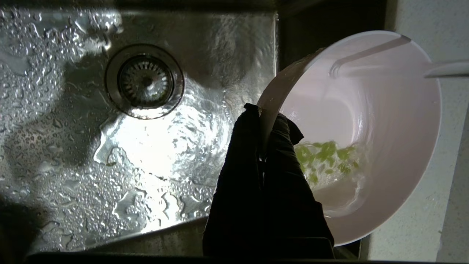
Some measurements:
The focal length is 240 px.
To grasp the drain seen at (144, 73), the gripper must open about 11.5cm.
The estimated depth of the drain seen at (144, 73) from the camera is 37.0cm.
